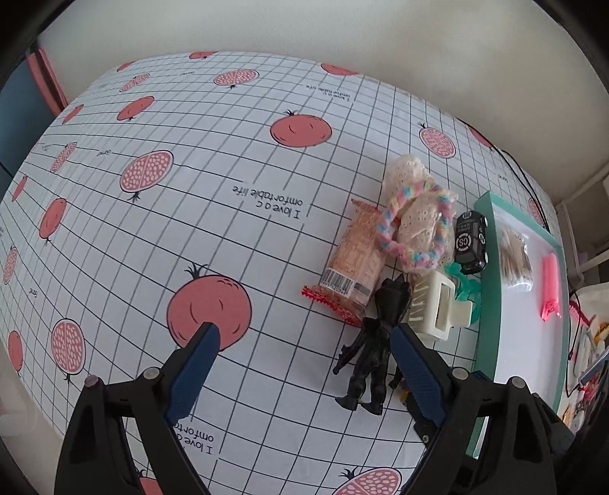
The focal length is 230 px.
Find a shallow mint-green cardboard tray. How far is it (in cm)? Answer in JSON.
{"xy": [487, 351], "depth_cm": 15.8}
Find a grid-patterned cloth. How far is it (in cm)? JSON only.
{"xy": [273, 430], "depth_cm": 14.3}
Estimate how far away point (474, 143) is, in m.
0.283
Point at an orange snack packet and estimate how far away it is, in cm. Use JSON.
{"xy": [347, 284], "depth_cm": 15.7}
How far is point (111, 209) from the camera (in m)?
0.186
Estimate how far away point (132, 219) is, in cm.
18.4
